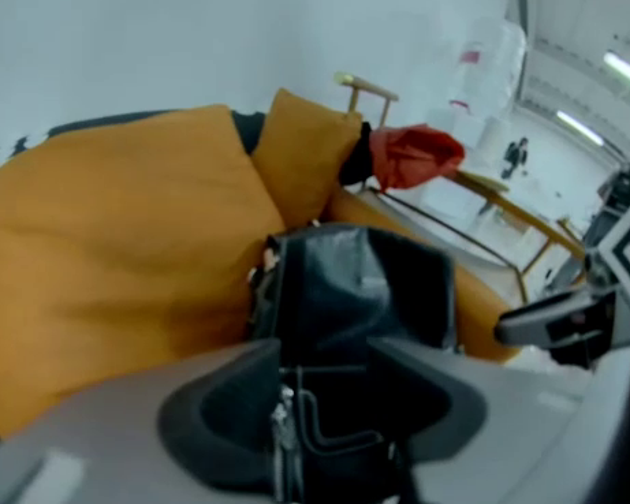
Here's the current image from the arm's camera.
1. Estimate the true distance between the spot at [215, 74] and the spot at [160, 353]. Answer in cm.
That's roughly 45.3 centimetres.
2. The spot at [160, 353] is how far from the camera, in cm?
Roughly 17.2 centimetres from the viewpoint.
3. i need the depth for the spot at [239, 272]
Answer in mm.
The spot at [239, 272] sits about 239 millimetres away.
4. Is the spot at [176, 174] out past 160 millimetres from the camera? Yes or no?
Yes.
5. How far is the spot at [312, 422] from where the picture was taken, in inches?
That's 5.9 inches.
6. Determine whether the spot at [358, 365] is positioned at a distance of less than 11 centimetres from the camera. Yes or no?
No.
